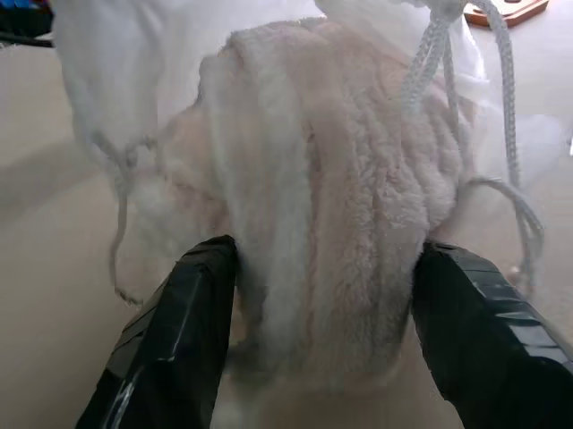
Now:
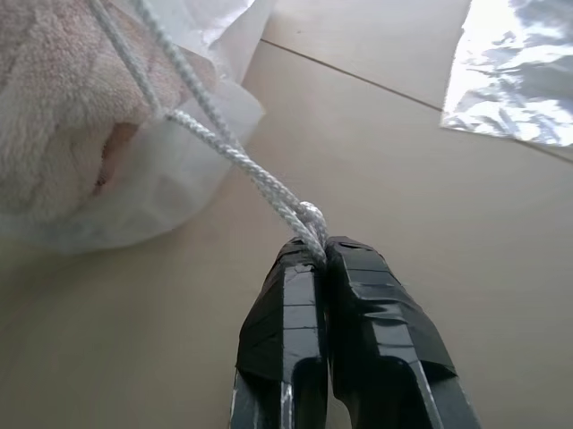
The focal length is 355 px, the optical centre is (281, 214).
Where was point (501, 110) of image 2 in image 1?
out of view
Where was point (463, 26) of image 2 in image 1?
out of view
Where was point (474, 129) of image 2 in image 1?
out of view
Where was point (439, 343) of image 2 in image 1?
on the gripper
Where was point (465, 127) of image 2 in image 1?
out of view
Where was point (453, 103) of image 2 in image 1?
out of view
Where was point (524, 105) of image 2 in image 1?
out of view
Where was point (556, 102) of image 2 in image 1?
out of view
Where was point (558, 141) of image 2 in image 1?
out of view
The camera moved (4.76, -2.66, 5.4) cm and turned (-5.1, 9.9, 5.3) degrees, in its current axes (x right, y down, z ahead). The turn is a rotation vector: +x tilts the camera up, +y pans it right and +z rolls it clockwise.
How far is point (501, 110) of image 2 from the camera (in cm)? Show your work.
In image 1: out of view, so can't triangulate
Depth ≈ 18.0 cm
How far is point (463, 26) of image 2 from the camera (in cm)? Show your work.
In image 1: out of view, so can't triangulate
Depth ≈ 21.6 cm
